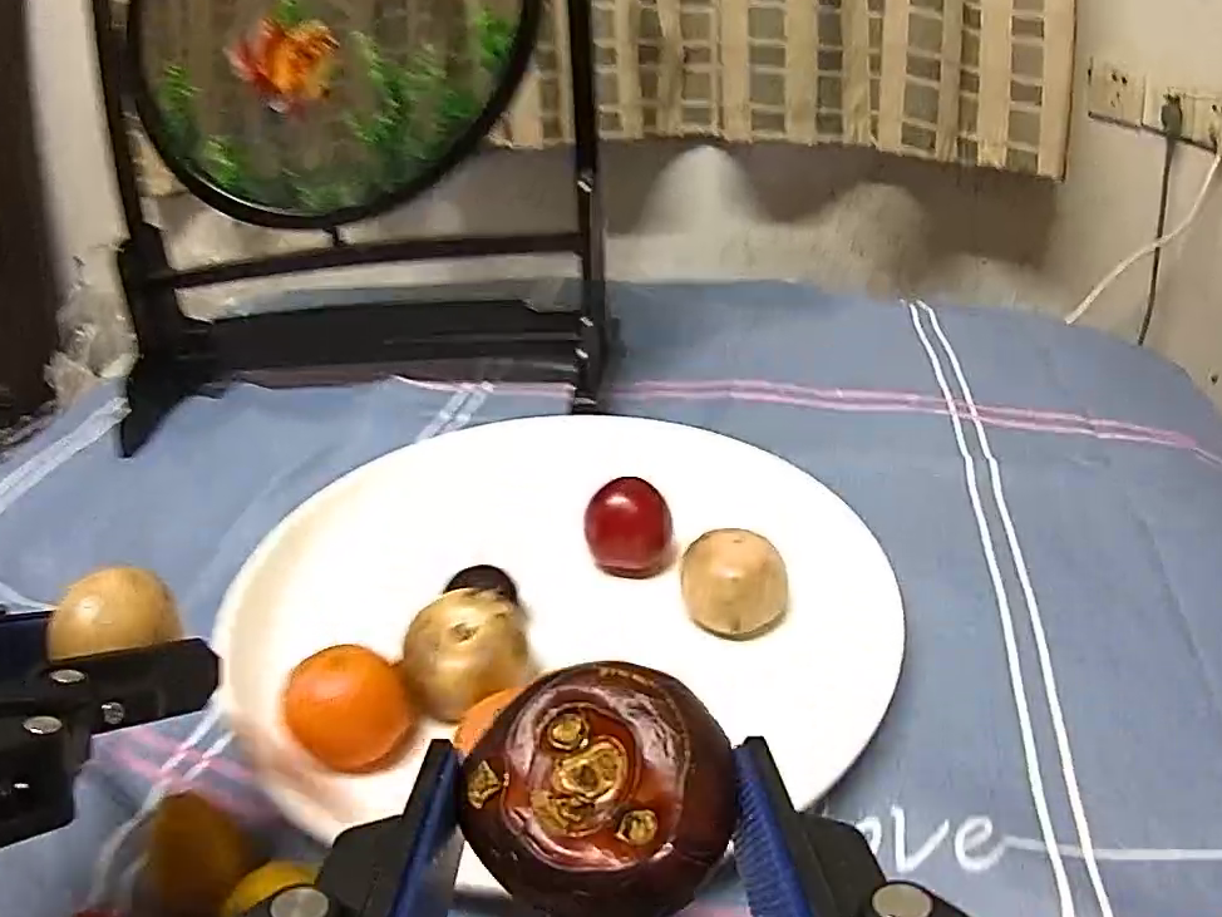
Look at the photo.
### gripper aperture needed for the dark wrinkled fruit seen at (596, 789)?
3.9cm, roughly.

### From this vantage point, how far off is the dark wrinkled fruit seen at (596, 789)?
That's 10.5cm.

